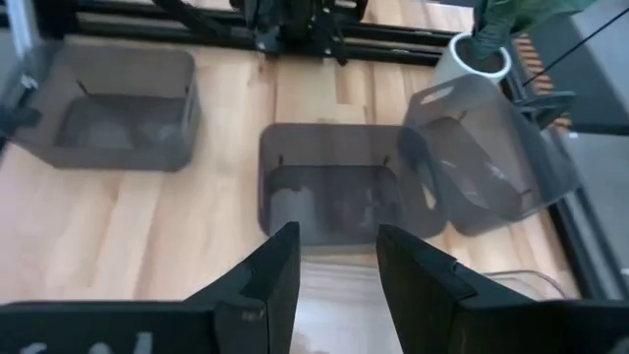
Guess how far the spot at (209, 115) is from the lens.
Maybe 0.460 m.
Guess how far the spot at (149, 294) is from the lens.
Maybe 0.340 m.
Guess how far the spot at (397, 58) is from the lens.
Maybe 0.553 m.
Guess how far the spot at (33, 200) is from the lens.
Maybe 0.375 m.
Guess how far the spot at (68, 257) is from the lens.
Maybe 0.349 m.
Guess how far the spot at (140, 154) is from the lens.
Maybe 0.374 m.
